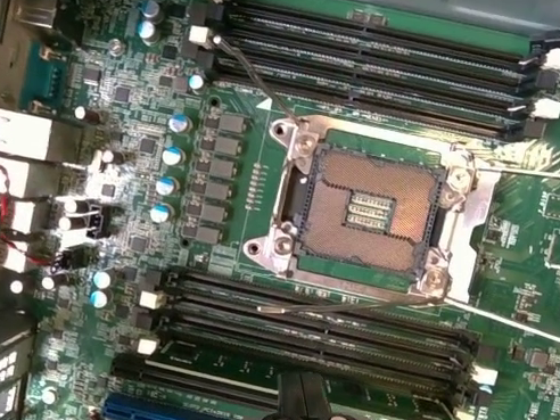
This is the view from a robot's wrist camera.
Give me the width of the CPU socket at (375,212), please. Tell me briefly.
Around 8.6 cm, I'd say.
